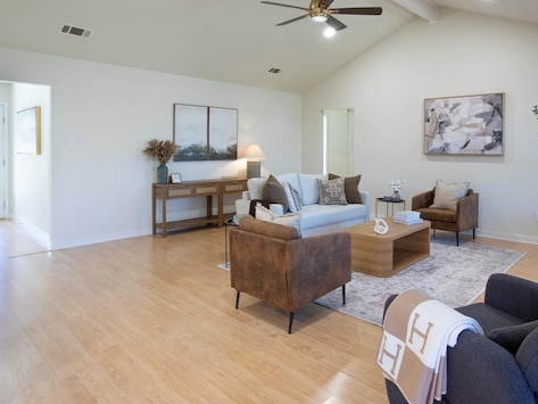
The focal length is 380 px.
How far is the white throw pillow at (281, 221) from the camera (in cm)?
313.1
